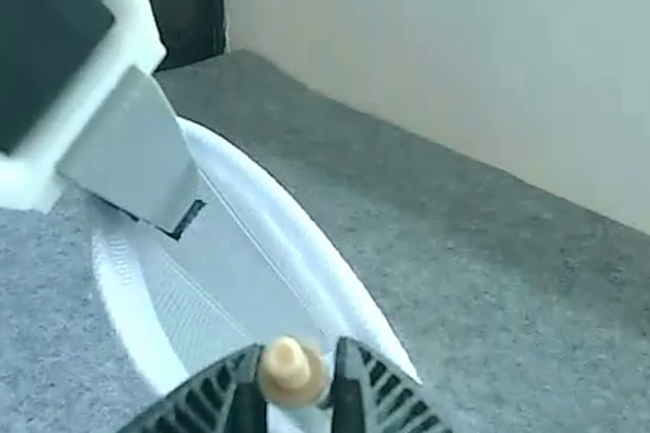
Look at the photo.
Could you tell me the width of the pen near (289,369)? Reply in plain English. The pen near (289,369) measures 0.012 m across.
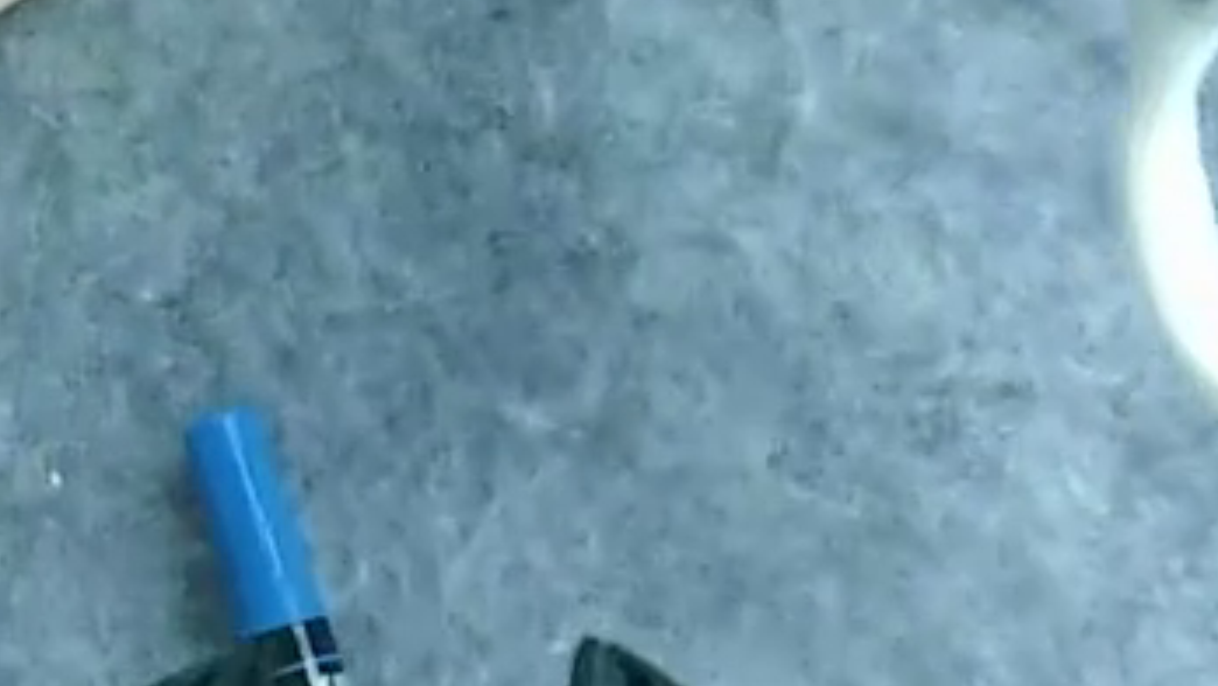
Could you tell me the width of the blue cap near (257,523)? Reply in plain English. The blue cap near (257,523) measures 0.010 m across.
